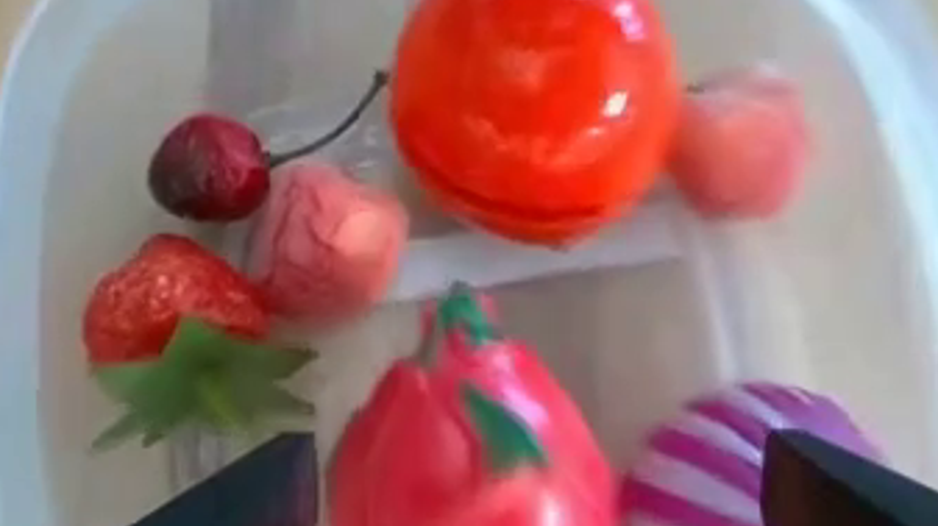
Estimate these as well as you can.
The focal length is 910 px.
### From the camera's perspective, should a hand pushing the cherry at column 218, row 165 sideways toward the gripper start on its right or left side?
[1] right
[2] left
2

### If a scanner moves across this frame right to left, which of the pink dragon fruit at column 469, row 516 or the cherry at column 218, row 165 gets scanned earlier?
[1] the pink dragon fruit
[2] the cherry
1

### With x increasing toward the image's left edge, which of the pink dragon fruit at column 469, row 516 or the strawberry at column 176, row 318 has the smaller x?
[1] the pink dragon fruit
[2] the strawberry
1

### Suppose the picture is mirrored left-to-right. Is the red tomato at column 535, row 48 then to the right or left of the strawberry at column 176, row 318?
[1] right
[2] left
2

